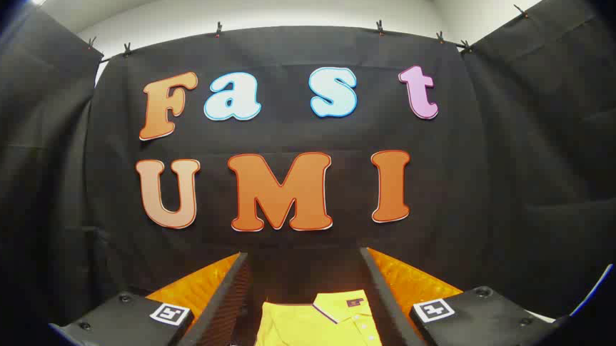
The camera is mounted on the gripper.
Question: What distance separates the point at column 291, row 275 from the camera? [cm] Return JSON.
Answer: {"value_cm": 82.9}

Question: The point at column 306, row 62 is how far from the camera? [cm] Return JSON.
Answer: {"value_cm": 92.7}

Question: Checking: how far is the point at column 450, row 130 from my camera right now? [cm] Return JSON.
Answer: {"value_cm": 94.6}

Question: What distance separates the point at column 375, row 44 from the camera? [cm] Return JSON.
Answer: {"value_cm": 97.6}

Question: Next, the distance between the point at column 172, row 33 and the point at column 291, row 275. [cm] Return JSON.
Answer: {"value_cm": 163.3}

